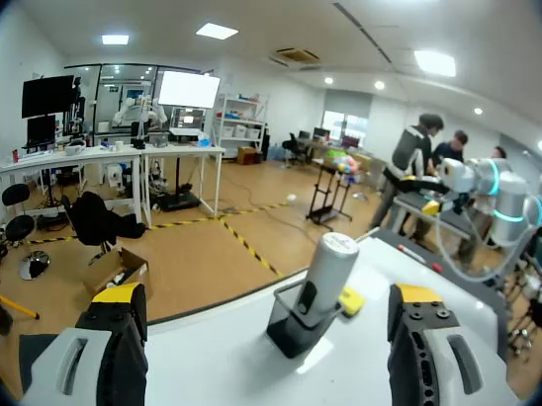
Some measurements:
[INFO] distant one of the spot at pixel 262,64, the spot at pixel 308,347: The spot at pixel 262,64.
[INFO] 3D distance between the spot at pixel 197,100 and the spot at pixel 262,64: 11.3 ft.
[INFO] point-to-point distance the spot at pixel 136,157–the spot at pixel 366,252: 5.6 ft.
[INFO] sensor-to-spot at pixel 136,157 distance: 4.7 ft.
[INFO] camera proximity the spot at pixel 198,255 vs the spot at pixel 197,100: The spot at pixel 198,255.
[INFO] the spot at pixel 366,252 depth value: 1.9 ft.
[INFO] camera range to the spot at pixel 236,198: 9.2 ft.
